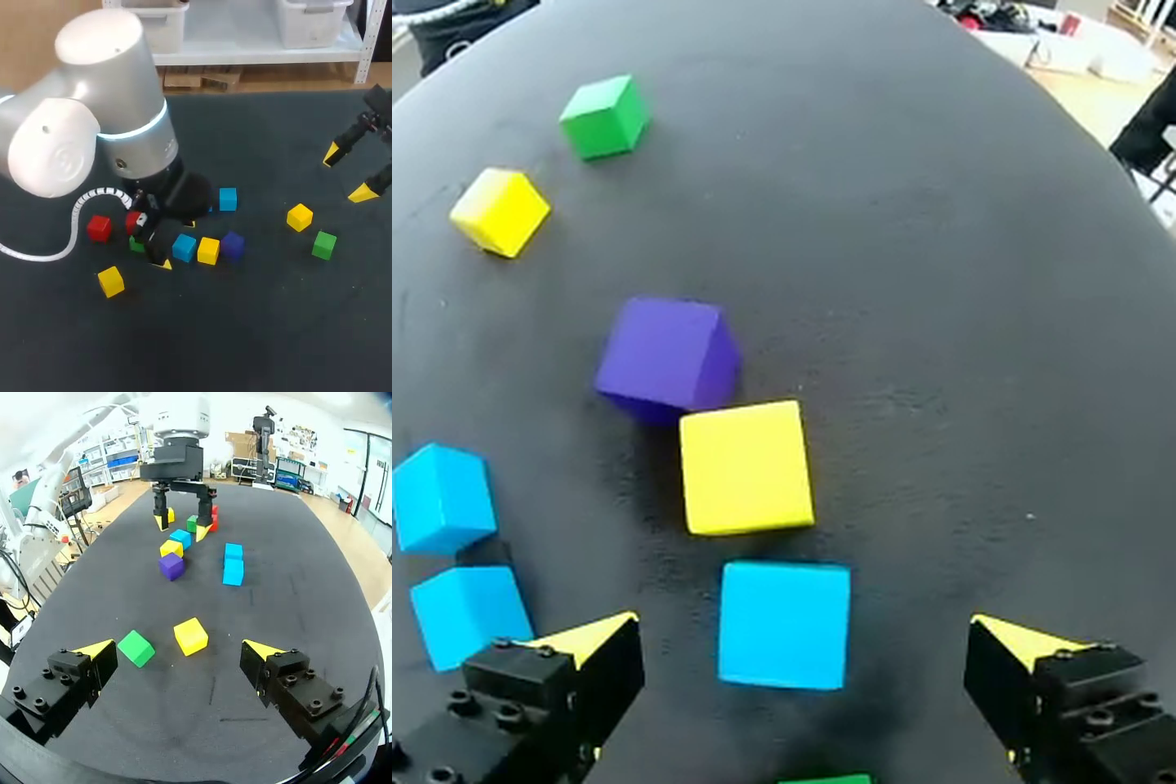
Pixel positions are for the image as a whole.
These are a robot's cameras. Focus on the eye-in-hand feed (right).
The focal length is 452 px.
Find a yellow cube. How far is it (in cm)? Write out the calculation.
Position in the image: (744, 467)
Opposite edges: (736, 408), (752, 532)
Span in pixels = √((752 - 736)² + (532 - 408)²) = 125 px
Physical span ≈ 3.1 cm
Distance from the camera = focal length × physical span / span in pixels = 452 × 3.1 / 125 = 11.2 cm
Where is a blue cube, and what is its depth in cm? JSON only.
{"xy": [782, 624], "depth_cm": 10.3}
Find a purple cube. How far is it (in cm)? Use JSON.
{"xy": [669, 354], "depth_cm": 11.5}
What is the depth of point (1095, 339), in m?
0.143
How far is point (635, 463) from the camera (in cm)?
14.2
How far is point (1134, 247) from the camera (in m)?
0.151
